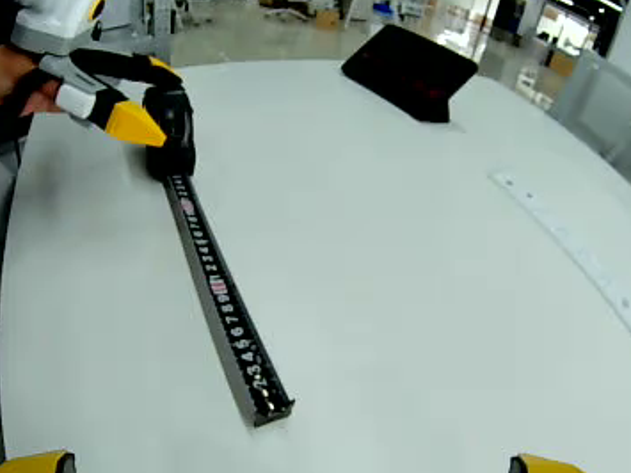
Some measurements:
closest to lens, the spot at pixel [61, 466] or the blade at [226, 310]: The spot at pixel [61, 466]
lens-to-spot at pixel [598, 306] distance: 13.2 inches
